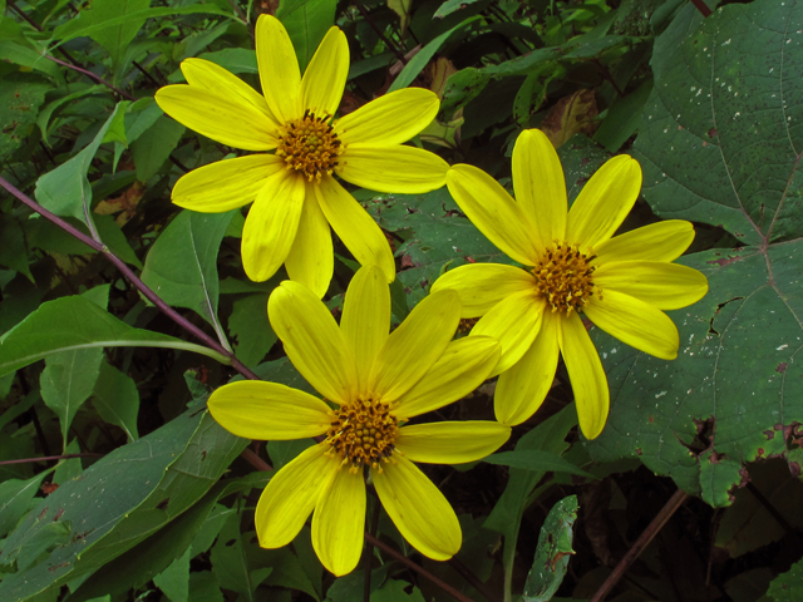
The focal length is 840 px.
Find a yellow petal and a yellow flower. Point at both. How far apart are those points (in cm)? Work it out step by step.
Yellow petal: pixel (365, 319), depth ≈ 18.6 cm
Yellow flower: pixel (567, 277), depth ≈ 20.2 cm
Difference across the image ≈ 4.9 cm
Depth difference = 20.2 - 18.6 = 1.6 cm
Total distance = sqrt(difference across the image^2 + depth difference^2) = sqrt(4.9^2 + 1.6^2) = 5.2 cm
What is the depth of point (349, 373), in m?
0.192
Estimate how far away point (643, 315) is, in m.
0.194
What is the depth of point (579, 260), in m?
0.206
